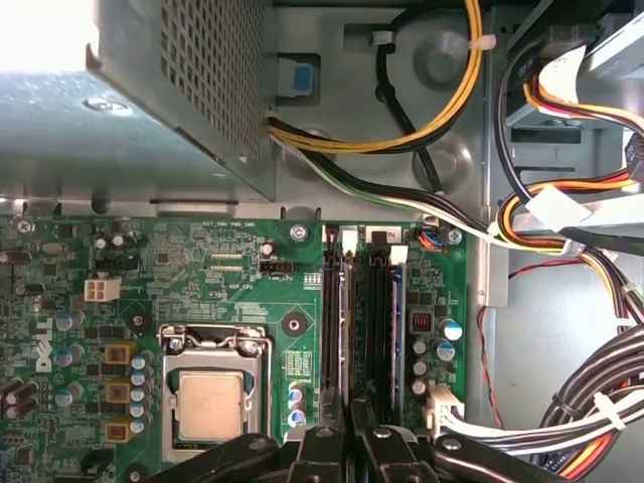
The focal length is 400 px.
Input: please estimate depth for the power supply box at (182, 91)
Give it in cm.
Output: ~7.6 cm.
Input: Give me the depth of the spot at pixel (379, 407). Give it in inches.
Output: ~6.8 in.
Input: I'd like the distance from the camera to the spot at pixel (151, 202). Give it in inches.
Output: ~7.7 in.
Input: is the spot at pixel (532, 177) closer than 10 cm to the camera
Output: No.
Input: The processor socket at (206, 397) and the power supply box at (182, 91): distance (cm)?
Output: ~14.9 cm.
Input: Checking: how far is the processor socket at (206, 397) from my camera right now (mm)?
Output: ~184 mm.
